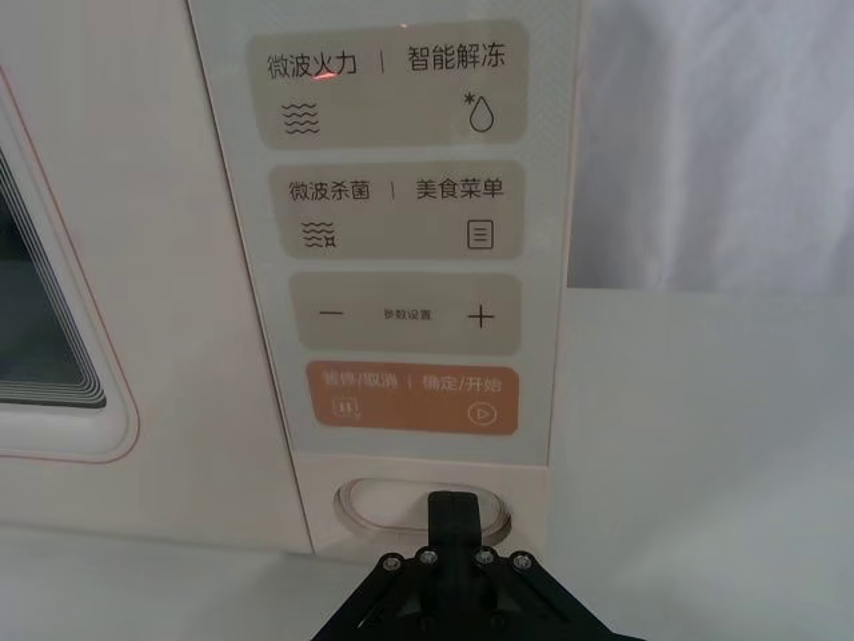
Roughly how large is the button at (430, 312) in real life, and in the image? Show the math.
Physical size ≈ 5.8 cm
Opposite edges: (295, 311), (519, 314)
Size in pixels = √((519 − 295)² + (314 − 311)²) = 224 px
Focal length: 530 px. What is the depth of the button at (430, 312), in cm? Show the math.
Depth = focal length × physical size / size in pixels = 530 × 5.8 / 224 = 13.7 cm
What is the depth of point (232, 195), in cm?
12.6
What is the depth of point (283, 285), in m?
0.136
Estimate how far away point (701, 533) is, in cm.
20.8
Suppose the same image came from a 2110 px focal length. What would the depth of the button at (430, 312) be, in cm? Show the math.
Depth = focal length × physical size / size in pixels = 2110 × 5.8 / 224 = 54.6 cm
